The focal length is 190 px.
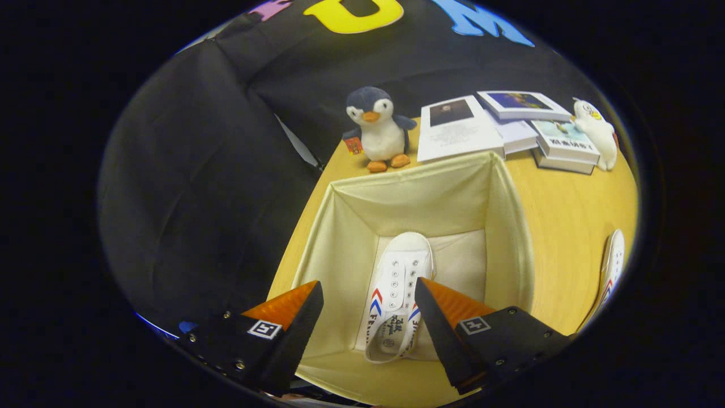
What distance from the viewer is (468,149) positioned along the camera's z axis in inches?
10.58

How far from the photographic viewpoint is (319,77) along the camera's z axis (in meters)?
0.536

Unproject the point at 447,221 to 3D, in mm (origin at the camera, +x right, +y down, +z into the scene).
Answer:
(119, 18, 260)

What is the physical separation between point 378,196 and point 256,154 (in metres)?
0.727

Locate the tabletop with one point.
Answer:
(561, 209)

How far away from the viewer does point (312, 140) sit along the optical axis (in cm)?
87.2

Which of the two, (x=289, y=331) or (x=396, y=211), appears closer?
(x=289, y=331)

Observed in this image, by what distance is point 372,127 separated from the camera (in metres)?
0.364

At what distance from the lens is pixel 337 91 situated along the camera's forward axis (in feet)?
1.943

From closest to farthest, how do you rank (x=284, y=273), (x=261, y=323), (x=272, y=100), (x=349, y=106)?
1. (x=261, y=323)
2. (x=349, y=106)
3. (x=284, y=273)
4. (x=272, y=100)

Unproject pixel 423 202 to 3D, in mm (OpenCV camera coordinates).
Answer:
(71, -13, 228)

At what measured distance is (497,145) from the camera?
0.234 meters

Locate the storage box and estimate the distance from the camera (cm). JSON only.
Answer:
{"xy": [512, 226], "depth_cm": 12.2}

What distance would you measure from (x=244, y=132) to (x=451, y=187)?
2.769ft

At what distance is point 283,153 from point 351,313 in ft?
2.683

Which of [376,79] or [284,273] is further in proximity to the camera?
[376,79]

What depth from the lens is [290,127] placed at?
0.808m

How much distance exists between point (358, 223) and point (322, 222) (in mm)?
83

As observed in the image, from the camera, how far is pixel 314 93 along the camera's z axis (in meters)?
0.613
